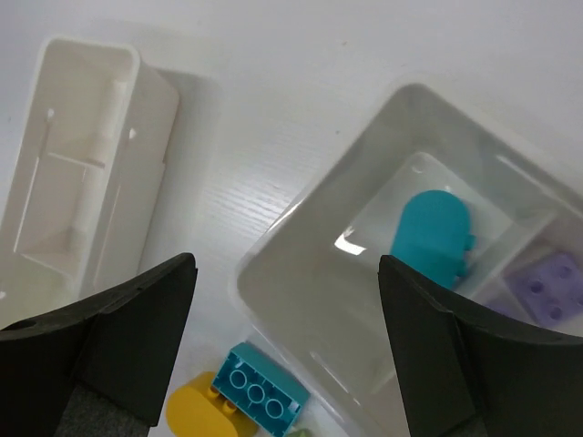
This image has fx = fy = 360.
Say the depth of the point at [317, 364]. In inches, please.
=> The camera is separated from the point at [317, 364] by 7.0 inches.
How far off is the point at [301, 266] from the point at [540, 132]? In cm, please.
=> The point at [540, 132] and the point at [301, 266] sit about 17.6 centimetres from each other.
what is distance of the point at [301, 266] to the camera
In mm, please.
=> From where the picture was taken, the point at [301, 266] is about 253 millimetres away.
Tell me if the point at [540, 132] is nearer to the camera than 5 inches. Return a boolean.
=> false
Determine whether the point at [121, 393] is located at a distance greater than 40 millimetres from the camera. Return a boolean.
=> true
